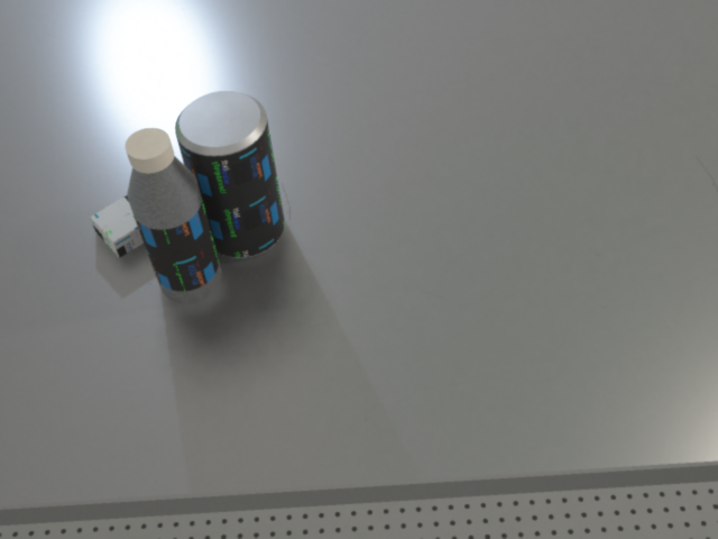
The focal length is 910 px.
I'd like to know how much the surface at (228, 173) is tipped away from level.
roughly 90°
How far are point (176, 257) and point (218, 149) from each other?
roughly 0.086 m
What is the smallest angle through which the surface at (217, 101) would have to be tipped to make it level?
roughly 0°
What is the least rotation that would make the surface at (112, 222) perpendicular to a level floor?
roughly 90°
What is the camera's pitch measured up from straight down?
roughly 38°
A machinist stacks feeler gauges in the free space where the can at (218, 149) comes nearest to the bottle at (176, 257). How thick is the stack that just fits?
roughly 0.004 m
